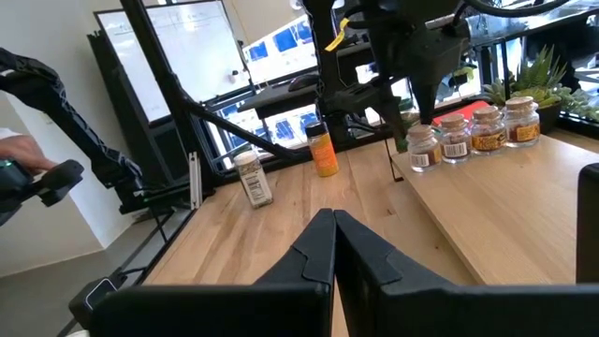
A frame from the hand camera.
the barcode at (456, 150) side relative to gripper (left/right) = Right.
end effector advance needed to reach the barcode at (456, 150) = 11.9in.
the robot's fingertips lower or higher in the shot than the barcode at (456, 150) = Lower.
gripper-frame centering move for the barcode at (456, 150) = Right 7.7in / down 2.6in.
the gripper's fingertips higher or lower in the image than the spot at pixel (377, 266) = Higher.
